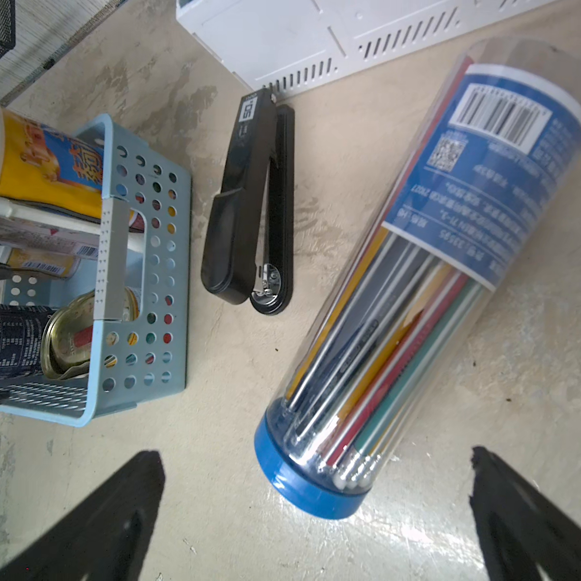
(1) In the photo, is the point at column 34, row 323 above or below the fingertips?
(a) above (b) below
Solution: (a) above
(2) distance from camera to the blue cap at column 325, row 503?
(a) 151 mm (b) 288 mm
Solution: (a) 151 mm
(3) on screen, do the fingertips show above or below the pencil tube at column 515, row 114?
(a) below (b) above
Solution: (a) below
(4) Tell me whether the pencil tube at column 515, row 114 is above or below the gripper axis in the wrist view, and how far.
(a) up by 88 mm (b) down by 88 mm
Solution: (a) up by 88 mm
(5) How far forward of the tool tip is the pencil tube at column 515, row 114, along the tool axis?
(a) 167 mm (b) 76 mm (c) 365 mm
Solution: (b) 76 mm
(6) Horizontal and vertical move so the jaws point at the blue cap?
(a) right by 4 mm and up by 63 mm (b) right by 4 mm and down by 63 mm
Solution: (b) right by 4 mm and down by 63 mm
